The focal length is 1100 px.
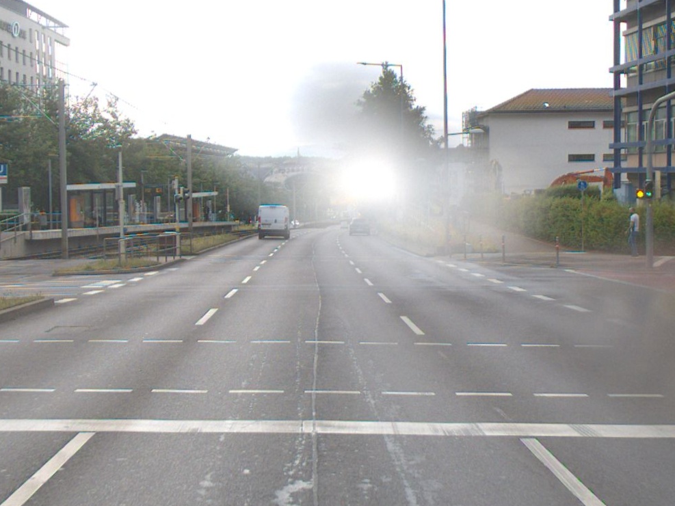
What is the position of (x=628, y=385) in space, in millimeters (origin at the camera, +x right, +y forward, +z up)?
(2779, 10585, -1211)

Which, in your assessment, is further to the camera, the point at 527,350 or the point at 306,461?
the point at 527,350

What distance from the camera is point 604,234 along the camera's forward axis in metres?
45.9

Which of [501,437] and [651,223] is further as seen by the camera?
[651,223]

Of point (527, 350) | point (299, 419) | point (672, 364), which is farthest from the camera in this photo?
point (527, 350)

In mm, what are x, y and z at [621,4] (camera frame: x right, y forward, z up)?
(15091, 58299, 12580)

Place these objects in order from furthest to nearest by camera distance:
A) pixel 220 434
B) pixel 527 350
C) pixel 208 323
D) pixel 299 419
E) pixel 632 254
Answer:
1. pixel 632 254
2. pixel 208 323
3. pixel 527 350
4. pixel 299 419
5. pixel 220 434

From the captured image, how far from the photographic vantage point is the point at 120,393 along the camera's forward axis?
32.3ft

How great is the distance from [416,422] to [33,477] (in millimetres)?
3148

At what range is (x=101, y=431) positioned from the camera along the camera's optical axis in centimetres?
815

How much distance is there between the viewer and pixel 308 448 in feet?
24.9

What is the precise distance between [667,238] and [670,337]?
27823 mm

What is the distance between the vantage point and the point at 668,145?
50384 mm

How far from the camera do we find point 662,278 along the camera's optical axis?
30.4 meters

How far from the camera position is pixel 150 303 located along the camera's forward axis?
2011 centimetres

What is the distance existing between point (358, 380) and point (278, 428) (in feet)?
8.78

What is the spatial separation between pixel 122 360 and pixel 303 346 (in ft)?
7.81

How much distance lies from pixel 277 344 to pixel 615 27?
47.7 metres

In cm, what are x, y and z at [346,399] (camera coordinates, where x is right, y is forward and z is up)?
(8, 970, -122)

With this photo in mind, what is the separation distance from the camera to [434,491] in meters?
6.56

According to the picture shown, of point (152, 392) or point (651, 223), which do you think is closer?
point (152, 392)

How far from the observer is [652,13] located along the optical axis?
54103 millimetres

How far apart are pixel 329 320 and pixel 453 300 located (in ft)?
16.6
